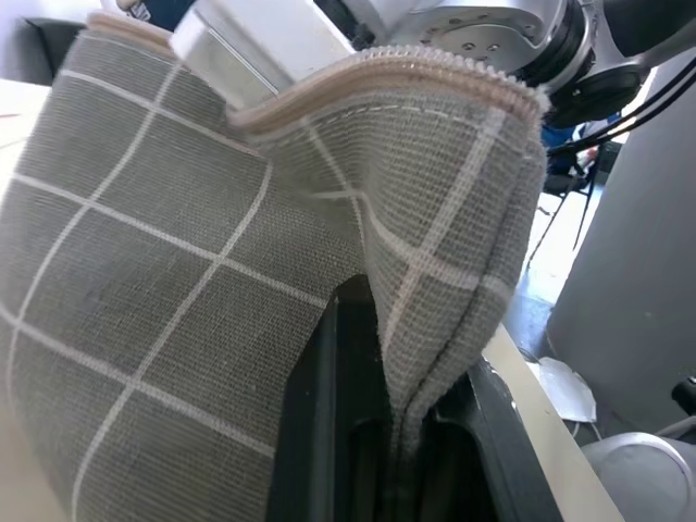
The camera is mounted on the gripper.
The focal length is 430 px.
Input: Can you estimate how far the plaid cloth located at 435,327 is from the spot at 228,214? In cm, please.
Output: 6.3
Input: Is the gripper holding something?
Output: Yes, it is.
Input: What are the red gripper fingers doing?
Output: The gripper fingers are black, not red, and they're pinching fabric.
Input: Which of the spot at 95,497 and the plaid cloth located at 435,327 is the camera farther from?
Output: spot at 95,497
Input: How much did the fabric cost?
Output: Can't tell from the photo.
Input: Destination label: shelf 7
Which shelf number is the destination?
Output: The destination is shelf 7.
